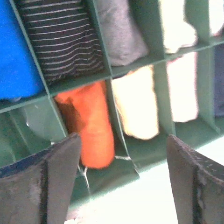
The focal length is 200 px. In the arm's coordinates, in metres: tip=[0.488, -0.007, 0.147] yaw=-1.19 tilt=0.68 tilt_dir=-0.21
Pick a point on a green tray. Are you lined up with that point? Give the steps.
Green tray: pixel (113, 175)
Where the gripper would land if it went straight down: (95, 107)
Error right in the image ≈ 0.014 m
Error up in the image ≈ -0.082 m
Image right, in the arm's axes = (cos(yaw), sin(yaw)) = (cos(-1.19), sin(-1.19)) = (0.372, -0.928)
Image up, in the arm's axes = (-sin(yaw), cos(yaw)) = (0.928, 0.372)
Move = error right × image right + error up × image up = 0.014 × (0.372, -0.928) + (-0.082) × (0.928, 0.372) = (-0.071, -0.043) m
Target = tip + move = (0.488, -0.007) + (-0.071, -0.043) = (0.417, -0.050) m
Length of the move = √((-0.071)² + (-0.043)²) = 0.083 m
Lined up (within 0.02 m)? 0.083 ≥ 0.02, so no
